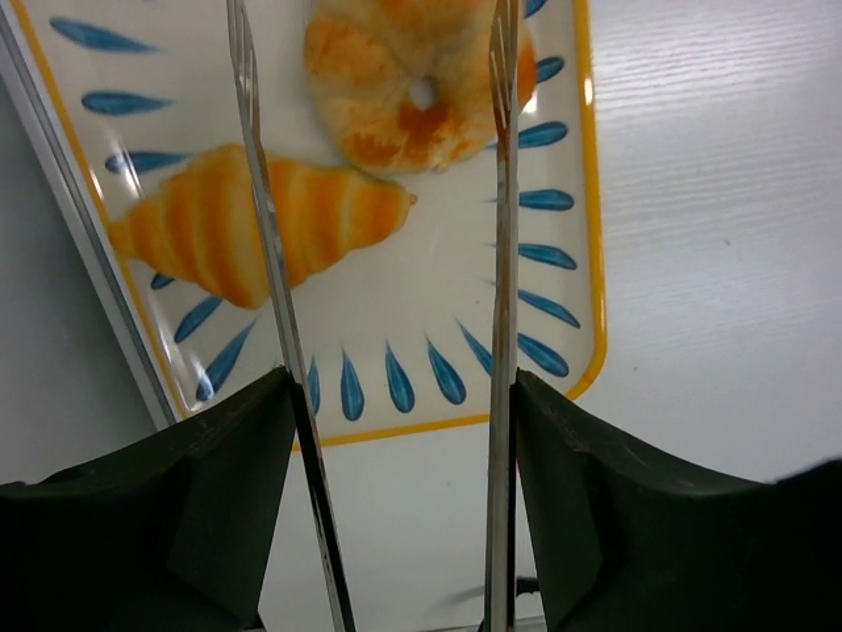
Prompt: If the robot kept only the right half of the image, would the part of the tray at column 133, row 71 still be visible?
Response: no

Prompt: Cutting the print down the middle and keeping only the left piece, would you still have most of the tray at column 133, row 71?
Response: yes

